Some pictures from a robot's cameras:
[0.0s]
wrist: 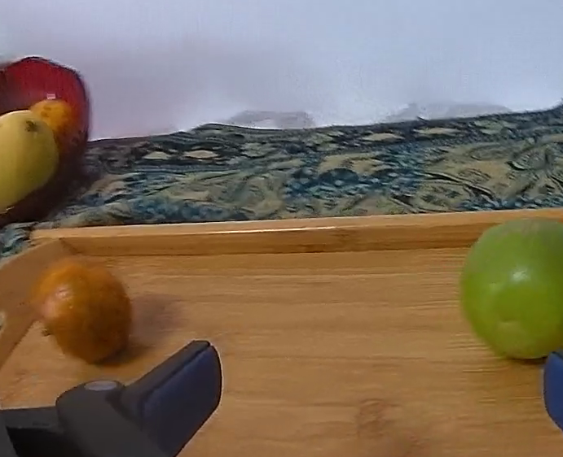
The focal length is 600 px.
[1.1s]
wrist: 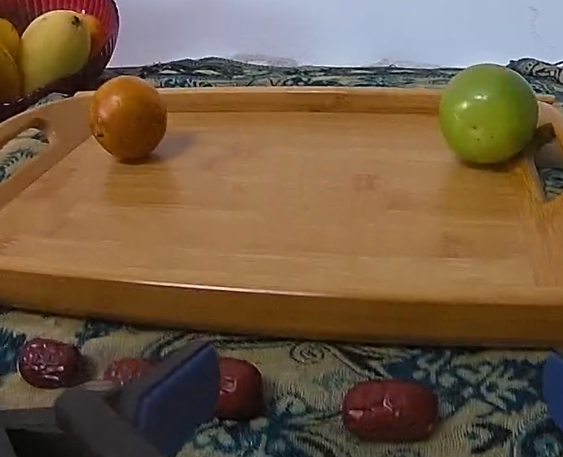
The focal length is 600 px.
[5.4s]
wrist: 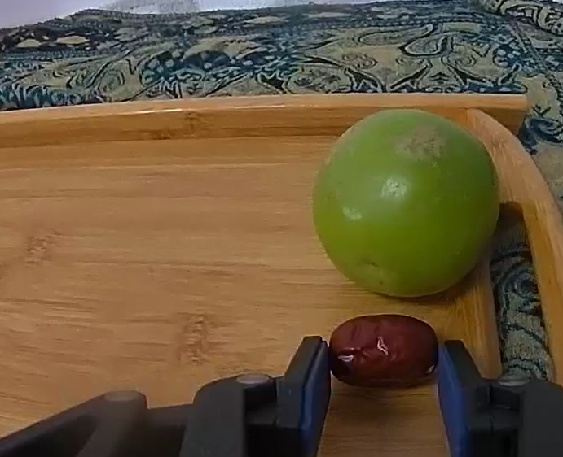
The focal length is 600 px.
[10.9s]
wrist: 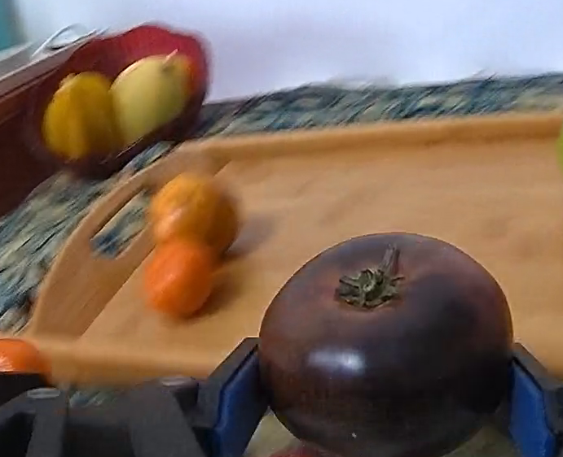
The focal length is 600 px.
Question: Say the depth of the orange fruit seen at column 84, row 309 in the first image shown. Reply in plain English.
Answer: The orange fruit seen at column 84, row 309 in the first image shown lies at roughly 28.6 centimetres from the camera.

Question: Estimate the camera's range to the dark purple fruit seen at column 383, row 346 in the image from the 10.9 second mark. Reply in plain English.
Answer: The dark purple fruit seen at column 383, row 346 in the image from the 10.9 second mark sits 11.3 centimetres from the camera.

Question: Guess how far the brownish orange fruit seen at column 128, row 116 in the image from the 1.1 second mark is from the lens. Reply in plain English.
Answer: The camera is separated from the brownish orange fruit seen at column 128, row 116 in the image from the 1.1 second mark by 36.6 centimetres.

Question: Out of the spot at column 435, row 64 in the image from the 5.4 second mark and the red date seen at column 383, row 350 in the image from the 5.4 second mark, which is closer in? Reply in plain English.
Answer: Of the spot at column 435, row 64 in the image from the 5.4 second mark and the red date seen at column 383, row 350 in the image from the 5.4 second mark, the camera is closer to the red date seen at column 383, row 350 in the image from the 5.4 second mark.

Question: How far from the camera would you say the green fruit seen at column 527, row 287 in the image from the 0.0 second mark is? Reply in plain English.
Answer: The green fruit seen at column 527, row 287 in the image from the 0.0 second mark has a depth from the camera of 21.0 centimetres.

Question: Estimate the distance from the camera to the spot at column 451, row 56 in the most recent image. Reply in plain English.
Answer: The camera's distance to the spot at column 451, row 56 in the most recent image comes out to 68.7 centimetres.

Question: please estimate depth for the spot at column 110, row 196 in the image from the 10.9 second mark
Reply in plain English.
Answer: The depth of the spot at column 110, row 196 in the image from the 10.9 second mark is 40.0 centimetres.

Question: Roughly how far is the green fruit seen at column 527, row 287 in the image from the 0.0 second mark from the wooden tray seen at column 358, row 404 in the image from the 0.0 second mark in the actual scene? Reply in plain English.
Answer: Going straight from the green fruit seen at column 527, row 287 in the image from the 0.0 second mark to the wooden tray seen at column 358, row 404 in the image from the 0.0 second mark covers 8.5 centimetres.

